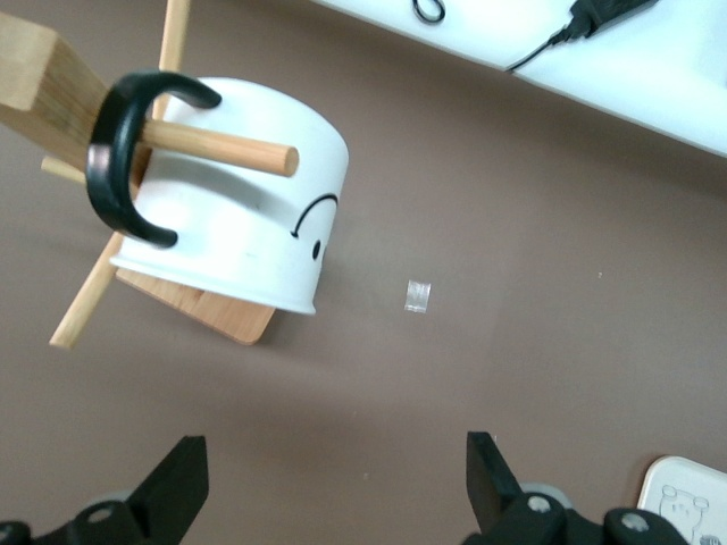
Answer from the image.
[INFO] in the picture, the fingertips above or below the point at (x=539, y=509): above
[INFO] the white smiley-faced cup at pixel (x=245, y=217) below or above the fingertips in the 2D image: above
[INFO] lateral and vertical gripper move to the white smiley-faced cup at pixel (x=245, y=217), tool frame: left by 1.5 inches, then up by 3.3 inches
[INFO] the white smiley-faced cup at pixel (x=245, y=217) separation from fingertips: 3.7 inches
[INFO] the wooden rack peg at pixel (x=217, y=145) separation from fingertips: 4.5 inches
